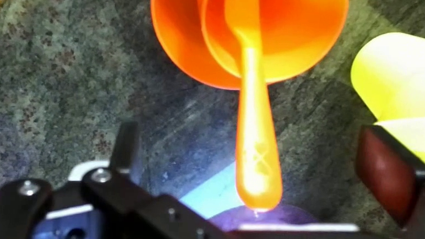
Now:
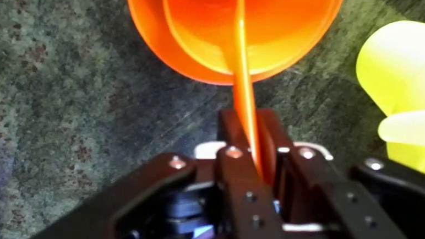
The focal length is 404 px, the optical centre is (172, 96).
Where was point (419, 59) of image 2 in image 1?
[405, 70]
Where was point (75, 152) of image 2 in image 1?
[96, 145]
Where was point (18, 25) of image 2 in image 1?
[50, 32]
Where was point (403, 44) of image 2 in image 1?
[392, 56]
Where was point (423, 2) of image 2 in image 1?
[412, 15]
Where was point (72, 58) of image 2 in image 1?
[96, 61]
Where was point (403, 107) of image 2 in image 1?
[389, 113]
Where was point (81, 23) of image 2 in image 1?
[106, 32]
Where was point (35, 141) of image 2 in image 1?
[61, 135]
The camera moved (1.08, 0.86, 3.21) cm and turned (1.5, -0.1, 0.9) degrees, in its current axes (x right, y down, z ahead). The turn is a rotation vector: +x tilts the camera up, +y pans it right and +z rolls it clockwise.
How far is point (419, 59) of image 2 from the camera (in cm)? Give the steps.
Match in image 1: (405, 70)
Lens distortion: small
Without the rotation = (405, 70) rotated by (-1.5, 0.1, -0.9) degrees = (405, 77)
Parallax in y = 77 - 59 = 18 px
Pixels from centre = 77 - 96 = -19 px
Depth = (focal length × move down - pixels from centre × move ahead) / parallax = (404 × 0.86 - (-19) × 3.21) / 18 = (347.44 - (-60.99)) / 18 = 408.43 / 18 = 22.7 cm
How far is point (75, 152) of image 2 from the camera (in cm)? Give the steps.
Match in image 1: (96, 145)
Lens distortion: small
Without the rotation = (96, 145) rotated by (-1.5, 0.1, -0.9) degrees = (97, 157)
Parallax in x = 97 - 75 = 22 px
Pixels from centre = 97 - 172 = -75 px
Depth = (focal length × move right - pixels from centre × move ahead) / parallax = (404 × 1.08 - (-75) × 3.21) / 22 = (436.32 - (-240.75)) / 22 = 677.07 / 22 = 30.8 cm
